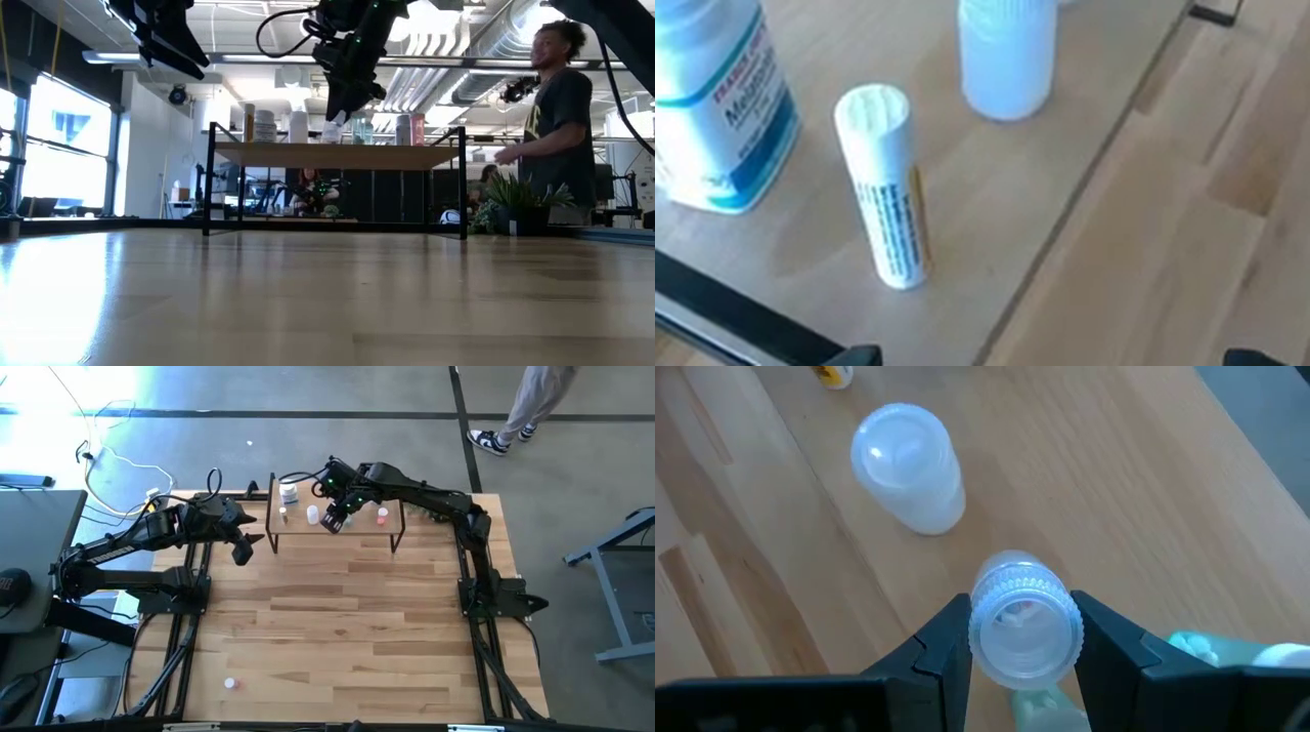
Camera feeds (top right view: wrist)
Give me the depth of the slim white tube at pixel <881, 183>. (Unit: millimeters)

~183 mm

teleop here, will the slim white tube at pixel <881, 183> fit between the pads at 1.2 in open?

Yes

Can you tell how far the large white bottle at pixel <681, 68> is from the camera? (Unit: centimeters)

~19 cm

